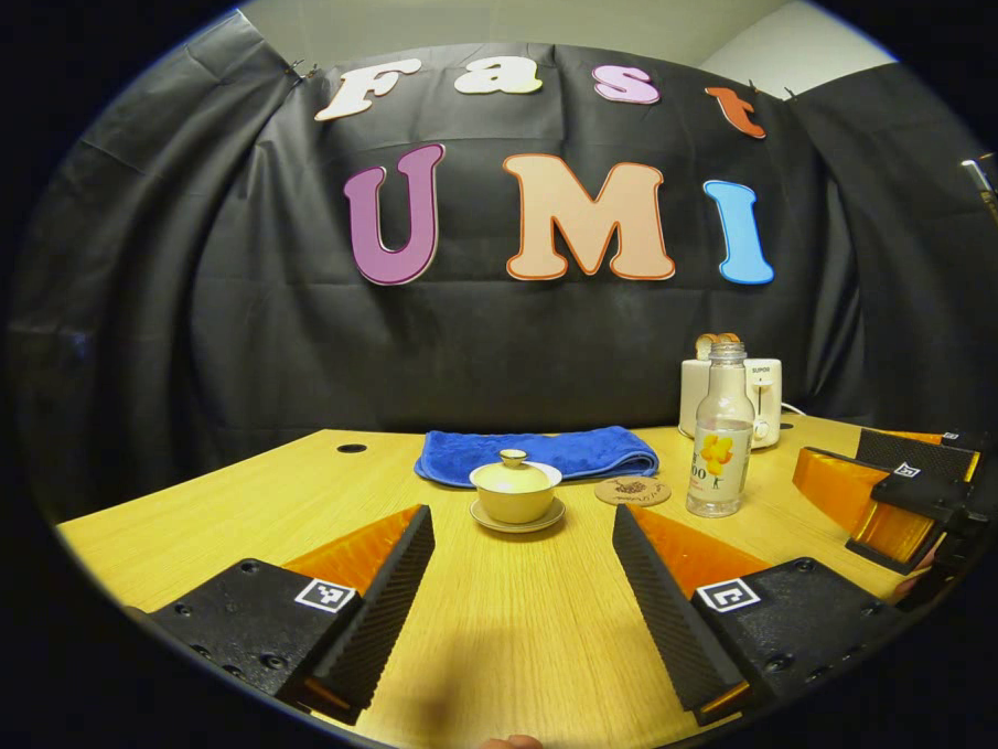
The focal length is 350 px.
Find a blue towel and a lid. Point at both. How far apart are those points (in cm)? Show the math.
Blue towel: at (600, 452), depth ≈ 48.3 cm
Lid: at (507, 477), depth ≈ 29.9 cm
Gap in the image plane ≈ 12.8 cm
Depth gap = 48.3 - 29.9 = 18.4 cm
Total distance = √(gap in the image plane² + depth gap²) = √(12.8² + 18.4²) = 22.4 cm
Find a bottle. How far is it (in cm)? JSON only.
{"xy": [723, 410], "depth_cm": 28.7}
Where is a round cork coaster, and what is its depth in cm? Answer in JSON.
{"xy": [640, 491], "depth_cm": 37.4}
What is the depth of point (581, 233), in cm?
64.6
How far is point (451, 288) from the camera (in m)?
0.675
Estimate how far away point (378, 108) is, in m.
0.643
